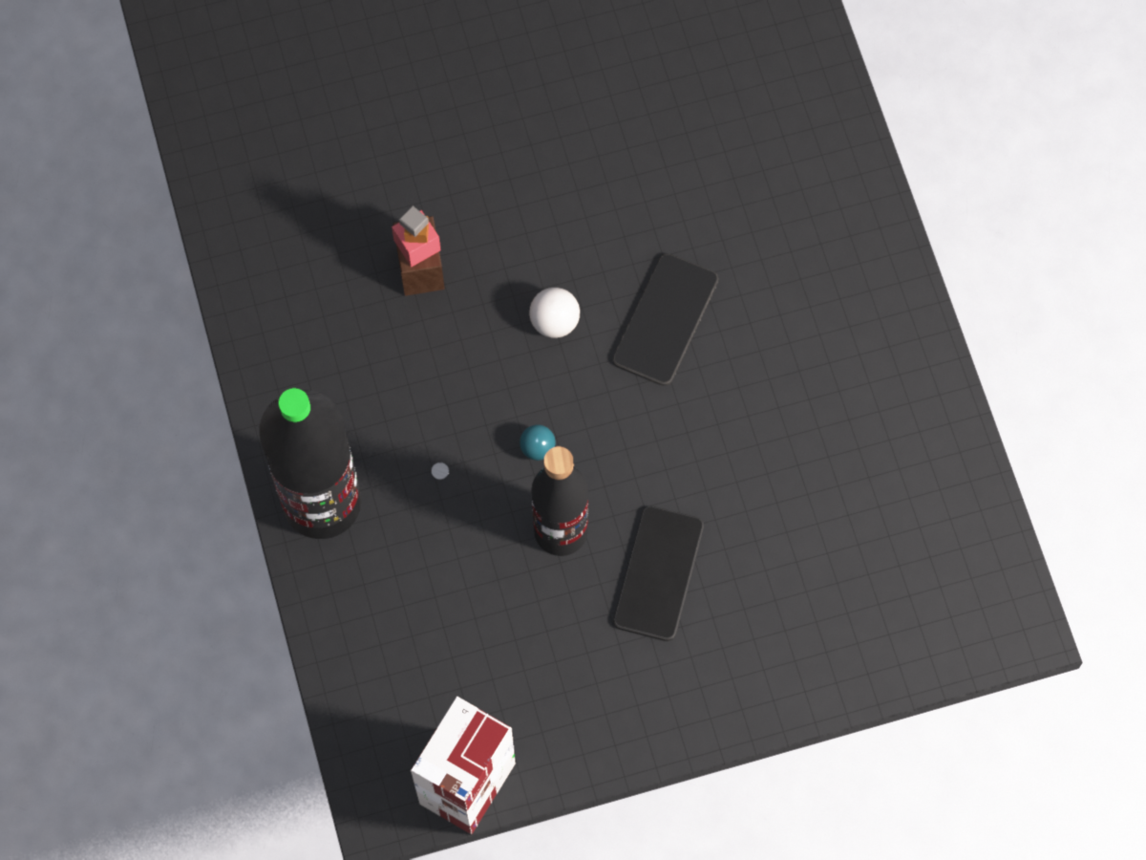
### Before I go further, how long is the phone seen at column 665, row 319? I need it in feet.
0.5

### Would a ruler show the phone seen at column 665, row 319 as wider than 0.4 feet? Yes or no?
No.

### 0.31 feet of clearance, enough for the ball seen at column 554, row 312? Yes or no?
Yes.

